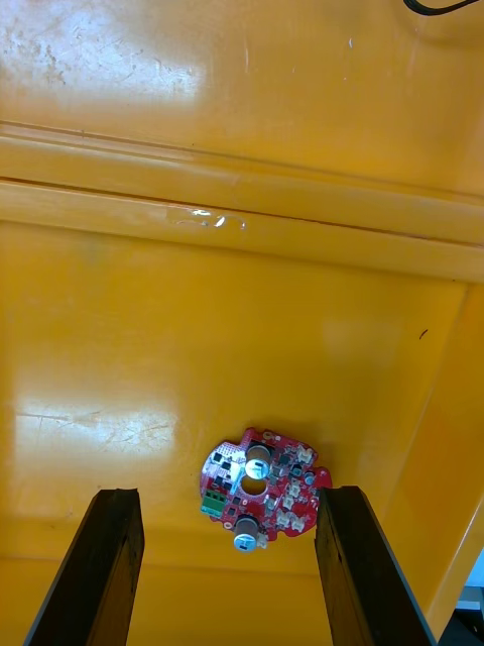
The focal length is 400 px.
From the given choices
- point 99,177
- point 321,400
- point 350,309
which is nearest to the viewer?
point 99,177

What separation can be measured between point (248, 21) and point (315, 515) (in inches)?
11.75

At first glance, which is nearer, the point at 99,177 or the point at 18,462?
the point at 99,177

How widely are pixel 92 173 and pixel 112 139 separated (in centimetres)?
6.5

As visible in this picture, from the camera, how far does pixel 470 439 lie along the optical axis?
0.735 ft

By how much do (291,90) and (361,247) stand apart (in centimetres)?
9.5

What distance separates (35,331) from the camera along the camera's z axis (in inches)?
9.29

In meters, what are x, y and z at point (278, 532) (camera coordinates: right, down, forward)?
(0.034, 0.158, 0.284)

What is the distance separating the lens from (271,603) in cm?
30.0

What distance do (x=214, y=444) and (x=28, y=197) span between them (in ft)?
0.63

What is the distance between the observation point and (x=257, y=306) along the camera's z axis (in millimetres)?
236

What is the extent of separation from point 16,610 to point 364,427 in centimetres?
27.8

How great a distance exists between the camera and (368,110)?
202 millimetres

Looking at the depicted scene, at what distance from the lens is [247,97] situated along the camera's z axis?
19.8 centimetres

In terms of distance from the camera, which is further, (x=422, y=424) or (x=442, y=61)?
(x=422, y=424)

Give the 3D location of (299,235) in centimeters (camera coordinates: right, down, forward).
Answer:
(2.7, -3.1, 15.8)

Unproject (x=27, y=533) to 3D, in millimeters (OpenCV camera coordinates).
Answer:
(-153, 165, 293)

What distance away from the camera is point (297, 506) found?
0.27 meters

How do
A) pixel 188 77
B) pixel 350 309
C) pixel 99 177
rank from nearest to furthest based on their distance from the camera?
1. pixel 99 177
2. pixel 188 77
3. pixel 350 309

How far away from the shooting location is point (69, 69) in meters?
0.19

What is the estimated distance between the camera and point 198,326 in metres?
0.24

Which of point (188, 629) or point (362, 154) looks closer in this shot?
point (362, 154)

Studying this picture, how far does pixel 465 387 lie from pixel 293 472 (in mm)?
119
